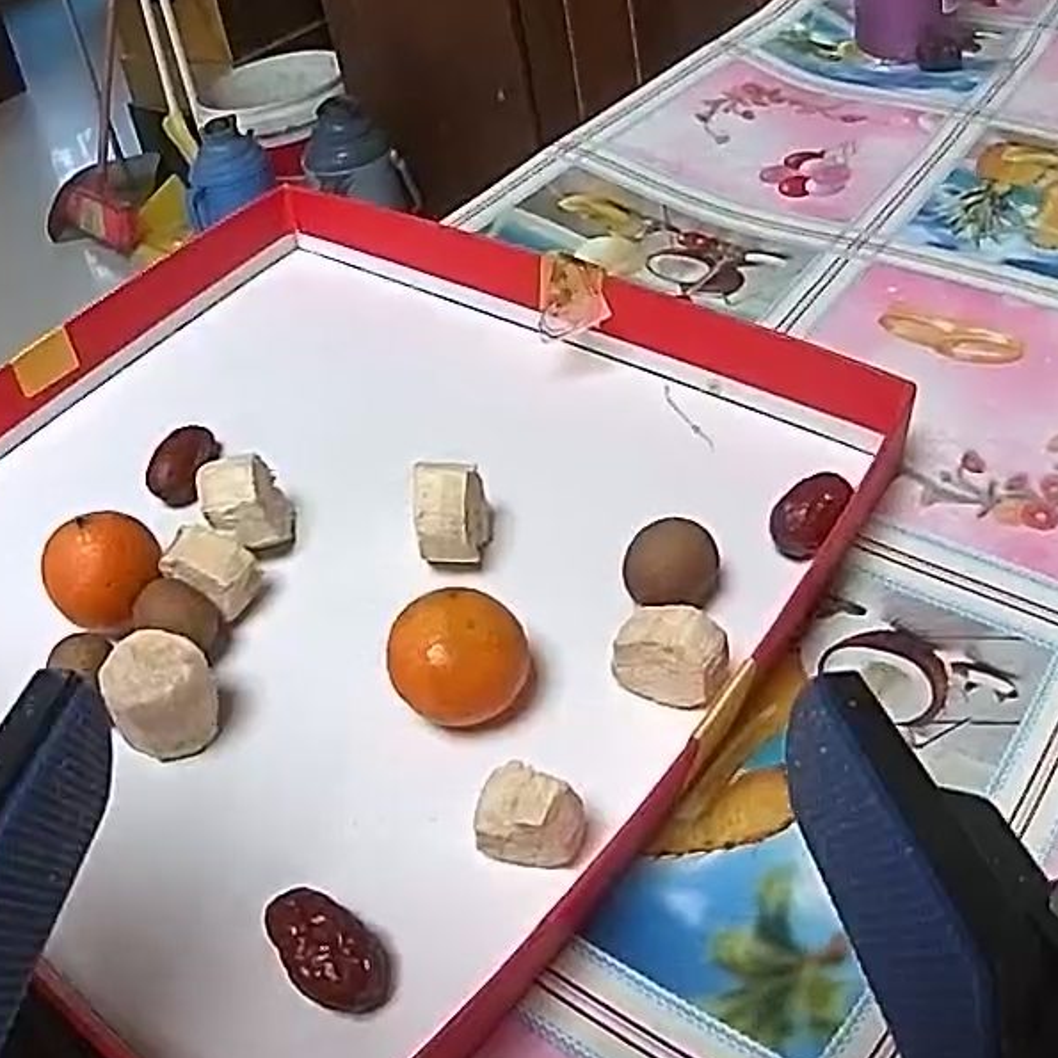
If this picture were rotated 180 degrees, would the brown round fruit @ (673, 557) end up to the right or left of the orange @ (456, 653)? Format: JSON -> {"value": "left"}
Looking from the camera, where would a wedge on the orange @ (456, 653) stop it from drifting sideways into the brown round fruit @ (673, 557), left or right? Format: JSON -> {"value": "right"}
